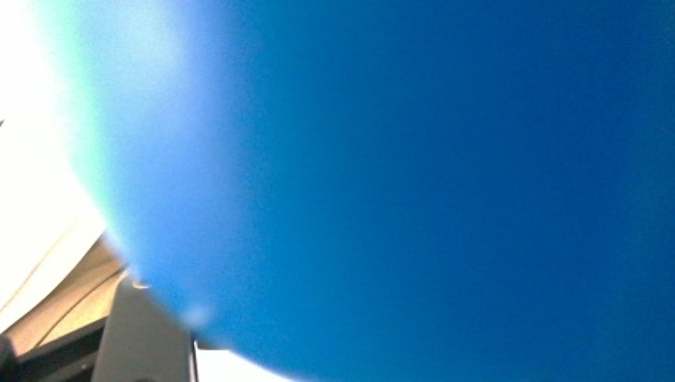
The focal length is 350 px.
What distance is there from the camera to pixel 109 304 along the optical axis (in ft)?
0.927

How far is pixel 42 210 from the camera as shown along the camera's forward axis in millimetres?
271

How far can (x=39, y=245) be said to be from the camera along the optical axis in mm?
265

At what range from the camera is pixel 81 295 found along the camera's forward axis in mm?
283

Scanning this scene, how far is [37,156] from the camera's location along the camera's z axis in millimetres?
280

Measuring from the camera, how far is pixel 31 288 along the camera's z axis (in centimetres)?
26.2
